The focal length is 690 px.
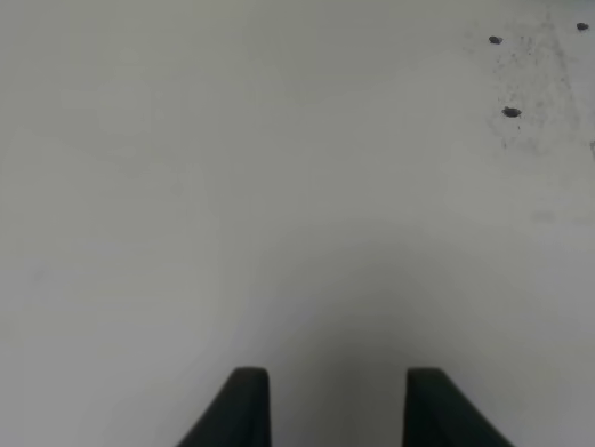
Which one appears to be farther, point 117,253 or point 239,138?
point 239,138

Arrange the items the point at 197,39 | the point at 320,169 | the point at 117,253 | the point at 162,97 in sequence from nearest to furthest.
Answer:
the point at 117,253
the point at 320,169
the point at 162,97
the point at 197,39

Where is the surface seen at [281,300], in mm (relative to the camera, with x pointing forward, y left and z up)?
(336, 8, -37)

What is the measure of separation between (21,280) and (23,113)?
110 millimetres

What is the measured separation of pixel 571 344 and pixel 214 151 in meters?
0.210

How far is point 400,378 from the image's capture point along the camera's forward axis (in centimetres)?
31.4

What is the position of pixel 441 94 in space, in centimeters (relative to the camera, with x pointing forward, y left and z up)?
(41.1, -8.6, 7.7)

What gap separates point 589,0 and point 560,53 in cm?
5.8

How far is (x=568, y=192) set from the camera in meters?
0.371

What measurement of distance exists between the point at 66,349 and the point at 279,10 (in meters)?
0.252

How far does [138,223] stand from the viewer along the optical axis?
359mm

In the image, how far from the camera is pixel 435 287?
0.340 metres

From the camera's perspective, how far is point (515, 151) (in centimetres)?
38.6

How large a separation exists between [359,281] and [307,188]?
0.205 ft

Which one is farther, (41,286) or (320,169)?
(320,169)

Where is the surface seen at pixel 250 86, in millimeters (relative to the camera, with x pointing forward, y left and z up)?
(414, 28, 82)

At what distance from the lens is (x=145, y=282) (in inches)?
13.40

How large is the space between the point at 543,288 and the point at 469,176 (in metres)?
0.074

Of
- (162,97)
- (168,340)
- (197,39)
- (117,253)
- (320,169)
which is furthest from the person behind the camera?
(197,39)

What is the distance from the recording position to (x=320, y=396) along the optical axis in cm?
31.1

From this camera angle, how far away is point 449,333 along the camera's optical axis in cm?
32.7

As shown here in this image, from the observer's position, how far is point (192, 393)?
311 mm

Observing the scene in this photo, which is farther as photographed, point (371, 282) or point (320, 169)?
point (320, 169)
